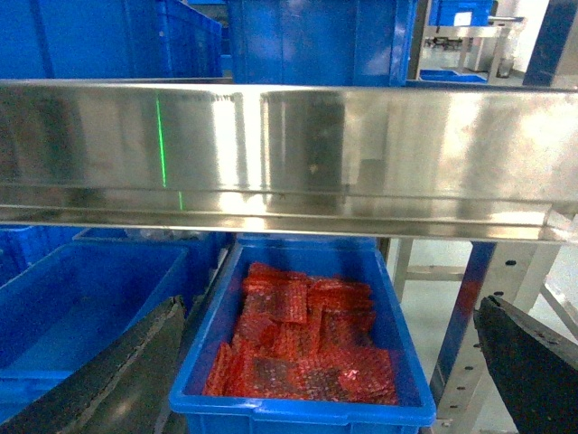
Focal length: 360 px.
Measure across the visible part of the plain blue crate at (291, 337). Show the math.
Actual span ~ 34.5 cm
Endpoints: (196, 337), (410, 337)
Apparent span = 410 - 196 = 214 px
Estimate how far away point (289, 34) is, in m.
0.66
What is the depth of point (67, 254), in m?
0.90
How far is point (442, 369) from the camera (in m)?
0.59
